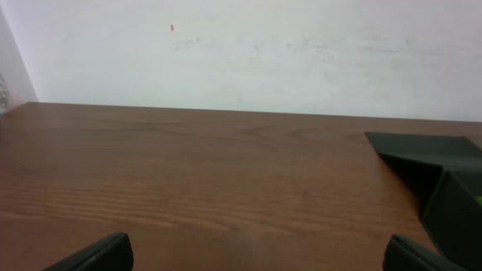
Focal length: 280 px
approach-axis distance from the fingertips to the container at (469, 212): 14 centimetres
lateral move to align with the container at (469, 212): 20 centimetres to the right
